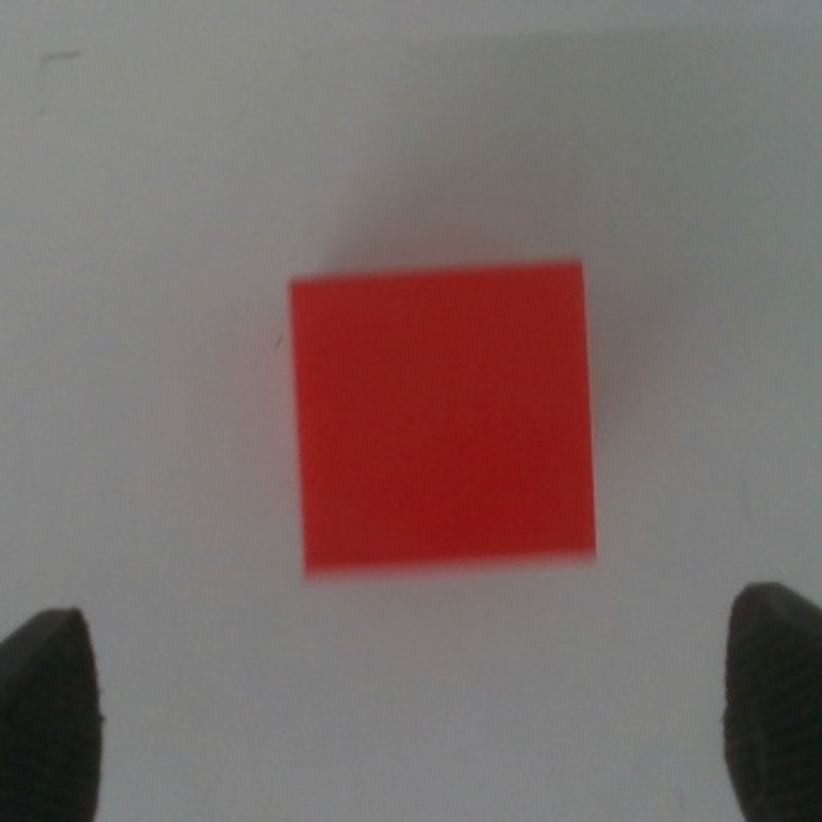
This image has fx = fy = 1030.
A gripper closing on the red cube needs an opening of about 4.9 centimeters.
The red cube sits 17.0 centimeters from the camera.
